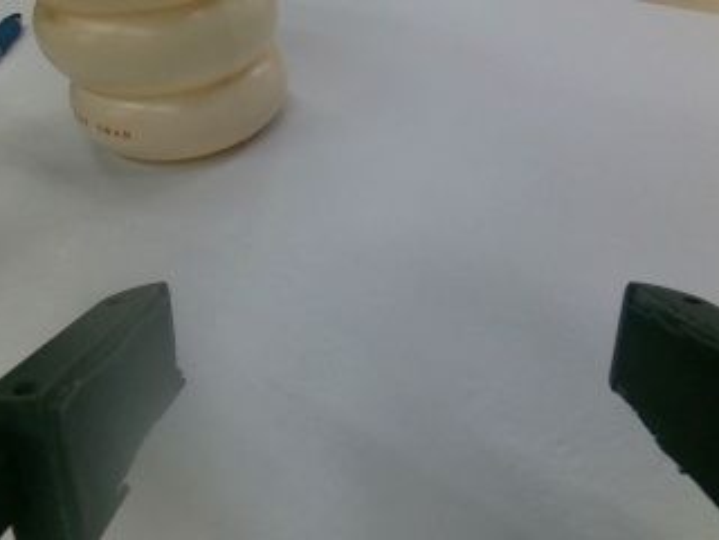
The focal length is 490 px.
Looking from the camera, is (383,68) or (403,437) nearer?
(403,437)

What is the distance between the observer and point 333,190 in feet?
0.674

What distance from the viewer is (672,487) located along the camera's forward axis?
0.398 feet

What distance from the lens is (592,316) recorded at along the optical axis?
157 mm

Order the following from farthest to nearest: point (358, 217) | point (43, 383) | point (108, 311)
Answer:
point (358, 217), point (108, 311), point (43, 383)

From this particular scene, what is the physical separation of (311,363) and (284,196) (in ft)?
0.269

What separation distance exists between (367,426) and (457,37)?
257 millimetres

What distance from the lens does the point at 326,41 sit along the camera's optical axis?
305 millimetres

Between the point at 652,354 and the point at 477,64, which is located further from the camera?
the point at 477,64

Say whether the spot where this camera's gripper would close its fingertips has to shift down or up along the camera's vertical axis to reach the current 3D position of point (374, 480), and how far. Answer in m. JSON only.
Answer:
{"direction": "down", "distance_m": 0.047}

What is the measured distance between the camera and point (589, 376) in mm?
142

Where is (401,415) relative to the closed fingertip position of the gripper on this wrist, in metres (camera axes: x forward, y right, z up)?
(0.024, 0.005, -0.034)

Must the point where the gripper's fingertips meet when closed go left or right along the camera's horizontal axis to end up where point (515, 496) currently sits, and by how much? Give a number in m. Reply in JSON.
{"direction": "right", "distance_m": 0.032}

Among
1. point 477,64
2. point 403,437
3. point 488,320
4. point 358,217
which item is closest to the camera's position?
point 403,437

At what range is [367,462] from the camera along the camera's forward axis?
12.8cm

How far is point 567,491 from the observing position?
4.79 inches

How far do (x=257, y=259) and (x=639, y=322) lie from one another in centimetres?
13.2

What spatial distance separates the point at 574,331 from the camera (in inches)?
6.04

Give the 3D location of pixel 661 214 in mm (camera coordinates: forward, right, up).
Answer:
(187, 115, 21)

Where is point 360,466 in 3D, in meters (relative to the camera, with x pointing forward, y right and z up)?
(0.127, 0.000, -0.051)

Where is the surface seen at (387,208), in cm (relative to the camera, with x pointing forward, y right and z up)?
(19.6, 1.1, 2.5)

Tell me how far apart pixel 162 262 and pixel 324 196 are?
2.70 inches

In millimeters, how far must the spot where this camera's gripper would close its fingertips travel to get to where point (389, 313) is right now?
49

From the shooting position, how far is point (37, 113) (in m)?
0.259

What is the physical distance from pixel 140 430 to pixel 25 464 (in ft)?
0.071

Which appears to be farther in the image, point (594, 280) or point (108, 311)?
point (594, 280)

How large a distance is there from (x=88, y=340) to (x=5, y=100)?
0.278 meters
